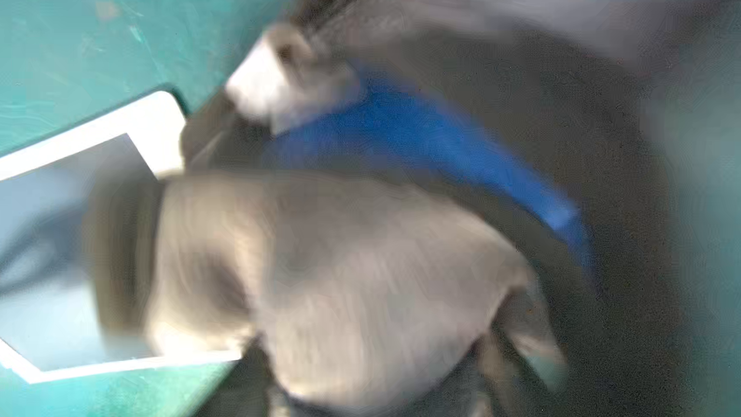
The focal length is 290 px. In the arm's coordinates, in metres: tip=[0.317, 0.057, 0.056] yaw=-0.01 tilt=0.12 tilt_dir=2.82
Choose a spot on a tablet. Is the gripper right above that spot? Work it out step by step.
Tablet: at (27, 314)
Going straight down, the gripper lands at: (387, 235)
Offset right in the image ~ -0.245 m
Offset up in the image ~ -0.085 m
Image right, in the arm's axes = (cos(yaw), sin(yaw)) = (cos(-0.01), sin(-0.01)) = (1.000, -0.010)
Image up, in the arm's axes = (-sin(yaw), cos(yaw)) = (0.010, 1.000)
Move = offset right * image right + offset up * image up = -0.245 * (1.000, -0.010) + (-0.085) * (0.010, 1.000) = (-0.246, -0.083) m
Target = tip + move = (0.317, 0.057) + (-0.246, -0.083) = (0.071, -0.026) m
Length of the move = sqrt((-0.246)**2 + (-0.083)**2) = 0.260 m
Lined up (within 0.02 m)? 0.260 >= 0.02, so no
